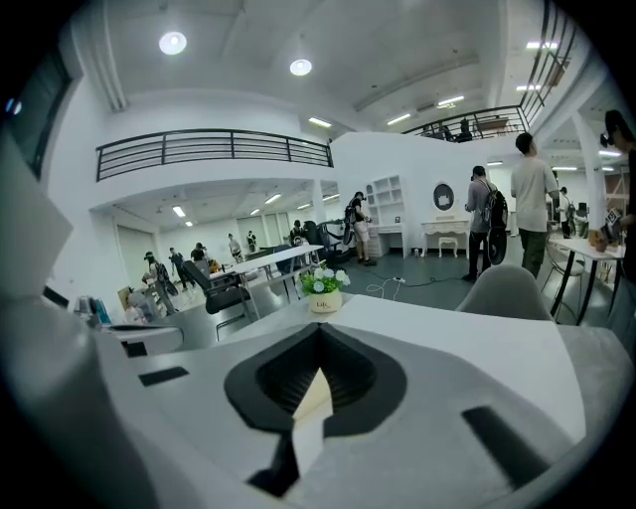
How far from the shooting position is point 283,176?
361.6 cm

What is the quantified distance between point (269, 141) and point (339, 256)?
3.50m

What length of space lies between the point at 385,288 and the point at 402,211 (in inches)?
88.47

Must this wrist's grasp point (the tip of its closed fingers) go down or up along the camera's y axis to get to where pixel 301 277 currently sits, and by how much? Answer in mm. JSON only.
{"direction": "down", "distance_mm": 55}

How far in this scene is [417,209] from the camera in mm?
3062

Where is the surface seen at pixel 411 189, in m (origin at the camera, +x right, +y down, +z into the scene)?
(2.170, -1.386, 3.046)

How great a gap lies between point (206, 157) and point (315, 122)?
5.50 meters

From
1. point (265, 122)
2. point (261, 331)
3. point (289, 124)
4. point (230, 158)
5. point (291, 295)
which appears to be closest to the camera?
point (261, 331)

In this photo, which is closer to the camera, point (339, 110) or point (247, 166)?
point (247, 166)

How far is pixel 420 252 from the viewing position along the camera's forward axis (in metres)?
3.22

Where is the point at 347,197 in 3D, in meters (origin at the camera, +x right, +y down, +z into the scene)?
(0.884, -1.601, 4.493)

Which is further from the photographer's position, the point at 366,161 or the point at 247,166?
the point at 366,161

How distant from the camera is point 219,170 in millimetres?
2637

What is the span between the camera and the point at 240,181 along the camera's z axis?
11.254ft

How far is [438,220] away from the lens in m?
2.78

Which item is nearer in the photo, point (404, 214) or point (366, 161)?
point (404, 214)

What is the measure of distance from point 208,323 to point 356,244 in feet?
11.38

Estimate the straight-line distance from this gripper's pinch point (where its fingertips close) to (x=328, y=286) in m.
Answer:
0.42

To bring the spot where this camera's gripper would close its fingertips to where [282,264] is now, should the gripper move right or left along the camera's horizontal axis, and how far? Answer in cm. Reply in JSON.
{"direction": "left", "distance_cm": 59.2}

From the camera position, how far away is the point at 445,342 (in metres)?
0.28

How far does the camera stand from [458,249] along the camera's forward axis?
253.5cm

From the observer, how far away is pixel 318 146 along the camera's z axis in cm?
474.1

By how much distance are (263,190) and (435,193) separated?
4.84 metres

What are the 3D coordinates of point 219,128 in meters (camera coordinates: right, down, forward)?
(-2.395, -2.883, 2.625)

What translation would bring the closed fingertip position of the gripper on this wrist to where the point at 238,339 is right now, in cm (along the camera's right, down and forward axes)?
(-27.9, 27.2, 34.6)

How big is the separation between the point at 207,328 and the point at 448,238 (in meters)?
4.62

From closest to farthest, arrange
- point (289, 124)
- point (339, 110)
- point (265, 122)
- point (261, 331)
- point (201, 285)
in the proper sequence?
point (261, 331) → point (201, 285) → point (265, 122) → point (289, 124) → point (339, 110)
